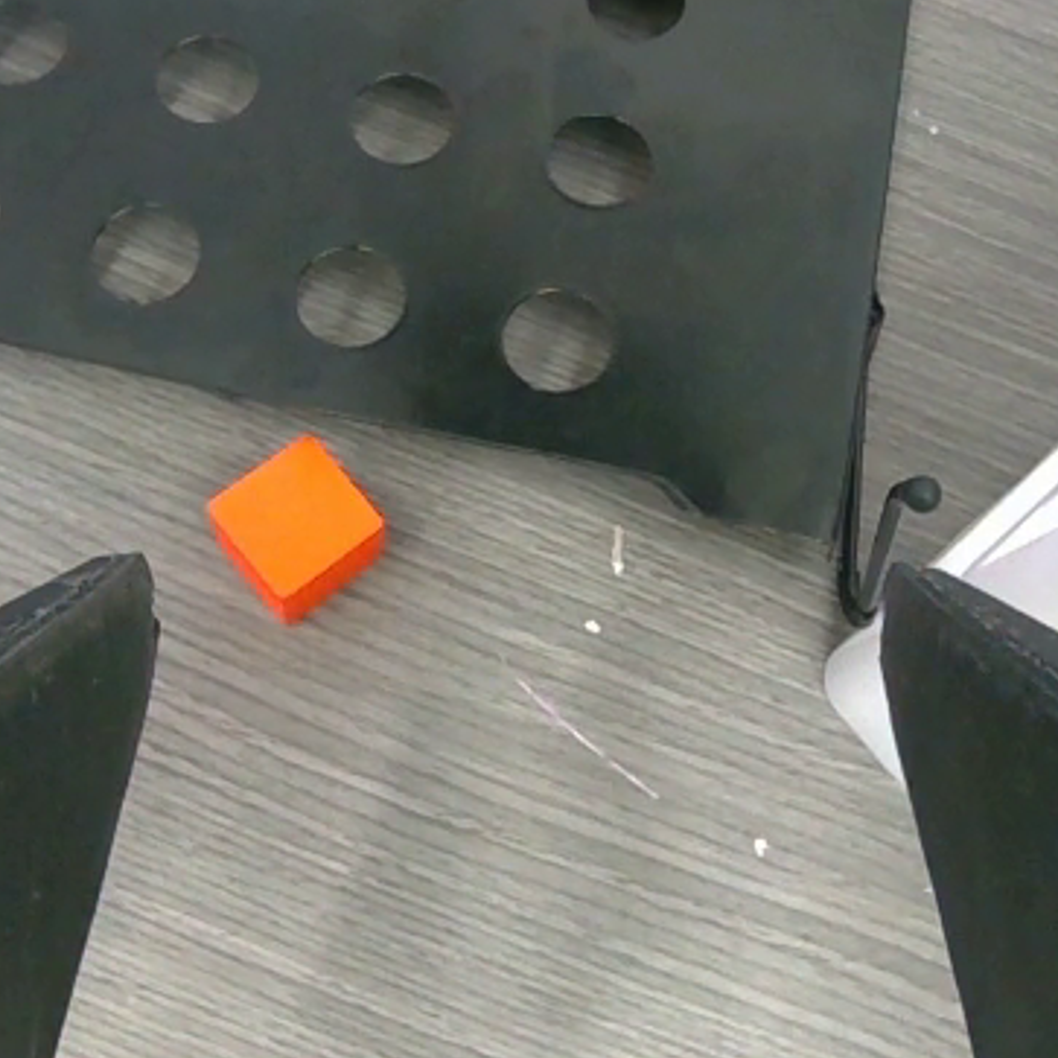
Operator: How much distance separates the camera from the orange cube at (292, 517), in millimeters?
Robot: 240
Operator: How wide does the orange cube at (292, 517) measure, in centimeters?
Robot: 2.7
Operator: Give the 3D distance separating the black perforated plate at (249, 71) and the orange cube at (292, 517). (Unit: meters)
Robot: 0.119
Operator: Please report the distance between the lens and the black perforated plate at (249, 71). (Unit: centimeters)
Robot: 29.7
